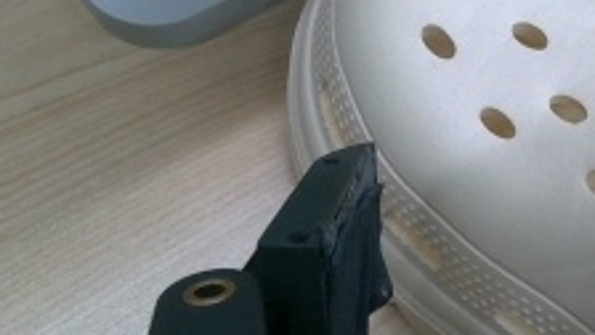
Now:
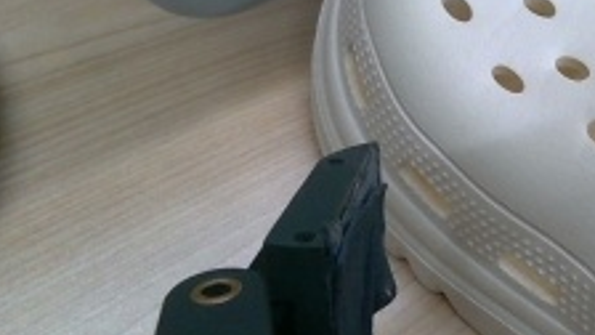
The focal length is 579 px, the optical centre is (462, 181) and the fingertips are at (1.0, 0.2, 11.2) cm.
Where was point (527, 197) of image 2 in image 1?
[523, 254]
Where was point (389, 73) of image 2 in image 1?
[367, 118]
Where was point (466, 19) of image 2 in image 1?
[449, 56]
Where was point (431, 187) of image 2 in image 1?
[419, 239]
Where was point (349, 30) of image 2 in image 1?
[323, 68]
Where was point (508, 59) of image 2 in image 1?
[497, 100]
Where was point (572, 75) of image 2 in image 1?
[568, 117]
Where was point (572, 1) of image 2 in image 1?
[565, 29]
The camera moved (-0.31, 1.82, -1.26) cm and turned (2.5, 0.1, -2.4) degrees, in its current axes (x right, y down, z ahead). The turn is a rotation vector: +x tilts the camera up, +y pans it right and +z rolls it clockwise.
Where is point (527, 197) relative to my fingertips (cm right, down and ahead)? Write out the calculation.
Same point in image 1: (523, 254)
Lens distortion: small
With the camera's turn undone = (523, 254) rotated by (-2.5, -0.1, 2.4) degrees = (519, 282)
Parallax in y = 282 - 197 = 85 px
Pixels from centre = 282 - 181 = 101 px
Depth = (focal length * move down - pixels from centre * move ahead) / parallax = (579 * 1.82 - 101 * (-1.26)) / 85 = (1053.78 - (-127.26)) / 85 = 1181.04 / 85 = 13.9 cm
Right of the camera = (x - centre x) * depth / focal length = (527 - 462) * 13.9 / 579 = 1.6 cm
Down from the camera = (y - centre y) * depth / focal length = (197 - 181) * 13.9 / 579 = 0.4 cm
Offset = (right, down, depth) - fingertips = (1.6, 0.4, 13.9) - (1.0, 0.2, 11.2) = (0.6, 0.2, 2.7) cm
Is that point where the fingertips would close? no
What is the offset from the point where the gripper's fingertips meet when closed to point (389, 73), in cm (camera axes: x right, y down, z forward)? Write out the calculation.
Same point in image 1: (367, 118)
Lens distortion: small
With the camera's turn undone = (367, 118) rotated by (-2.5, -0.1, 2.4) degrees = (369, 140)
Parallax in y = 140 - 73 = 67 px
Pixels from centre = 140 - 181 = -41 px
Depth = (focal length * move down - pixels from centre * move ahead) / parallax = (579 * 1.82 - (-41) * (-1.26)) / 67 = (1053.78 - 51.66) / 67 = 1002.12 / 67 = 15.0 cm
Right of the camera = (x - centre x) * depth / focal length = (389 - 462) * 15.0 / 579 = -1.9 cm
Down from the camera = (y - centre y) * depth / focal length = (73 - 181) * 15.0 / 579 = -2.8 cm
Offset = (right, down, depth) - fingertips = (-1.9, -2.8, 15.0) - (1.0, 0.2, 11.2) = (-2.9, -3.0, 3.8) cm
Is that point where the fingertips would close? no
